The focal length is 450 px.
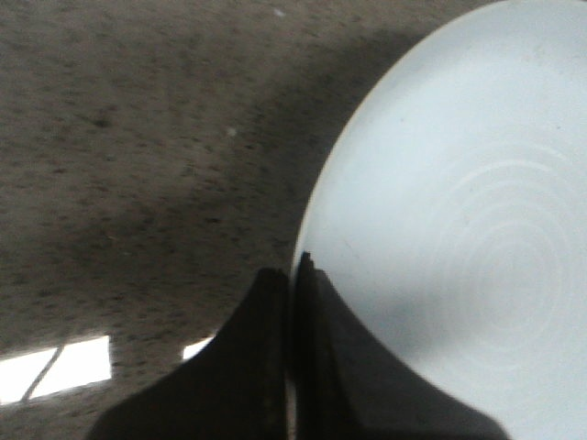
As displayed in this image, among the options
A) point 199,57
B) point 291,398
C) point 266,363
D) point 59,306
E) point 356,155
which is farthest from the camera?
point 199,57

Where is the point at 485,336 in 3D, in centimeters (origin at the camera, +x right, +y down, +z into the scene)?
(7.4, 5.3, 17.7)

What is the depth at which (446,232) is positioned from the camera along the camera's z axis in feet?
0.553

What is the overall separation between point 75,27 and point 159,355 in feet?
0.447

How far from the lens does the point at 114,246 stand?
0.180 meters

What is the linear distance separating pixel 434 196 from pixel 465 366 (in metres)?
0.068

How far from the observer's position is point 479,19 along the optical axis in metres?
0.153

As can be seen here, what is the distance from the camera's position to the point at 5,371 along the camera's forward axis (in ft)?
0.552

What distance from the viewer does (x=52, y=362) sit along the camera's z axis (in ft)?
0.565

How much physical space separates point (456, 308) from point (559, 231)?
2.13 inches

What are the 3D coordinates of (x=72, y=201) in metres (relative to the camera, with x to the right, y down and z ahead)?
(-0.087, 0.001, 0.178)

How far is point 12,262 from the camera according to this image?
171 millimetres

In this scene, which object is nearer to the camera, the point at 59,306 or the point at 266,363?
the point at 266,363

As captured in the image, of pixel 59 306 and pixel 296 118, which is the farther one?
pixel 296 118

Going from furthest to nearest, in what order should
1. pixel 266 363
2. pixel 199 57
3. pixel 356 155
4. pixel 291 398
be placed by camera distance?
pixel 199 57 > pixel 356 155 > pixel 291 398 > pixel 266 363

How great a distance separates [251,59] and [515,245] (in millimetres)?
135

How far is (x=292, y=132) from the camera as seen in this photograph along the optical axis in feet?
0.663

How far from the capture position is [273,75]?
0.202 m

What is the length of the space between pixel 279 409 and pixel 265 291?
0.042m

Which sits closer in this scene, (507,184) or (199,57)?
(507,184)

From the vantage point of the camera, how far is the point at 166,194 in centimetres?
18.7

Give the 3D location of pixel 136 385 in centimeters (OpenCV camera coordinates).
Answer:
(-6.3, 7.3, 17.9)

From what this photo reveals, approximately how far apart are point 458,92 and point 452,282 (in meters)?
0.071
